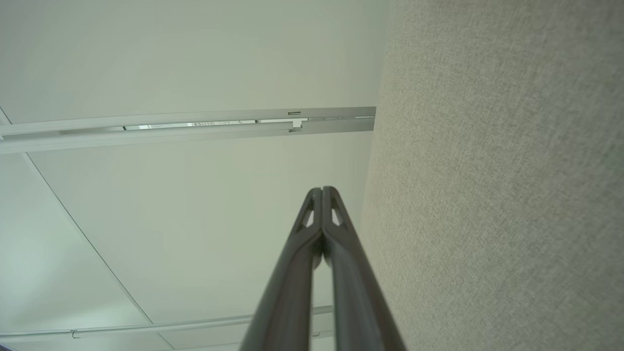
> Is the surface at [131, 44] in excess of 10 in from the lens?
yes
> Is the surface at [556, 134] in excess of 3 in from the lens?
yes
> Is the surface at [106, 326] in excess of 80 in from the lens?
no
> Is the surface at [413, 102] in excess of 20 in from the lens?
no
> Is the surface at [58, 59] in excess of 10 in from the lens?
yes
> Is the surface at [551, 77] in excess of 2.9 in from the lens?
yes
